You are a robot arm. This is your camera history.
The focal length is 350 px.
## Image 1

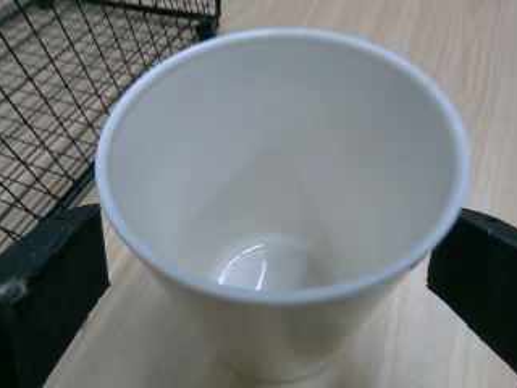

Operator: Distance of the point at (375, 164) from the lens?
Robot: Estimated at 4 inches.
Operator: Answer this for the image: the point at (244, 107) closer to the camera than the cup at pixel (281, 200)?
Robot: Yes
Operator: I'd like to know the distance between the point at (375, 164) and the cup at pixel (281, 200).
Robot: I'd say 2 inches.
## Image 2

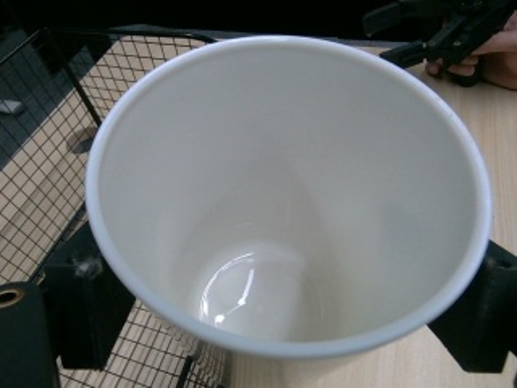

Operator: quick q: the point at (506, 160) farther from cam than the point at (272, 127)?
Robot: Yes
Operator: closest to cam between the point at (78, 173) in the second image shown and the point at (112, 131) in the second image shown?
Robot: Going with the point at (112, 131) in the second image shown.
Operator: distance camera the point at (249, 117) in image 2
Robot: About 3 inches from the camera.
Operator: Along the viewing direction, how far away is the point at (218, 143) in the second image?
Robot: Somewhere near 3 inches.
